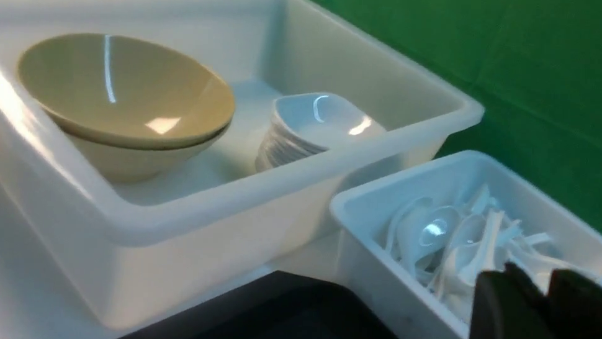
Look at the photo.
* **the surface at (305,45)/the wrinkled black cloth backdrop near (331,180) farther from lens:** wrinkled black cloth backdrop not visible
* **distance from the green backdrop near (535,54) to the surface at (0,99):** 56.6 cm
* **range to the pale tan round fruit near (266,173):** not in the image
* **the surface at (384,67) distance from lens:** 76.6 cm
